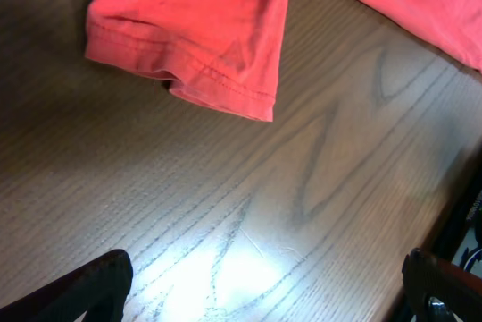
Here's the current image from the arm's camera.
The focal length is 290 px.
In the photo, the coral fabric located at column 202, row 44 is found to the left of the gripper.
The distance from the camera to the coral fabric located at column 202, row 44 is 7.3 inches.
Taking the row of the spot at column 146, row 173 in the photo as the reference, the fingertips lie below it.
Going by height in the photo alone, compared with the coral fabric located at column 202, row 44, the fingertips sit lower.
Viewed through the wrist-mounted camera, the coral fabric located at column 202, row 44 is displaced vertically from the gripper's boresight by 2.3 inches up.
